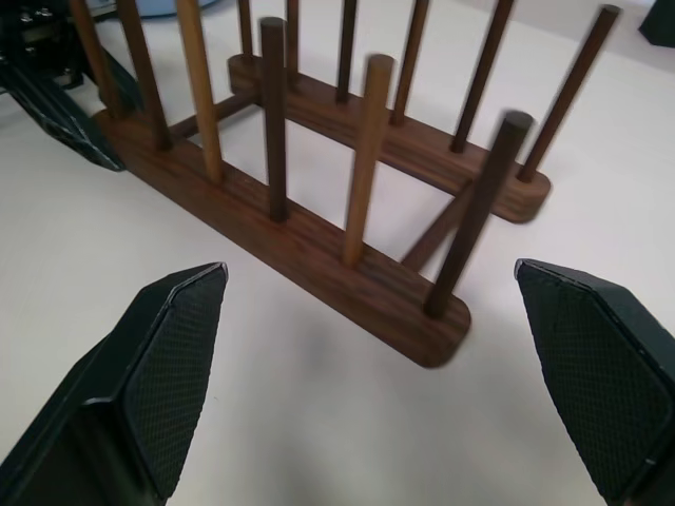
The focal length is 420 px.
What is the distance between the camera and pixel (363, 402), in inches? 5.7 inches.
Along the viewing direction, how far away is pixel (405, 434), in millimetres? 138 millimetres.
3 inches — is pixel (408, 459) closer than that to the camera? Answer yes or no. No.
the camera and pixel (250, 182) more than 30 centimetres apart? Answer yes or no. No.
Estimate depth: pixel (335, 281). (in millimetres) 167 millimetres.
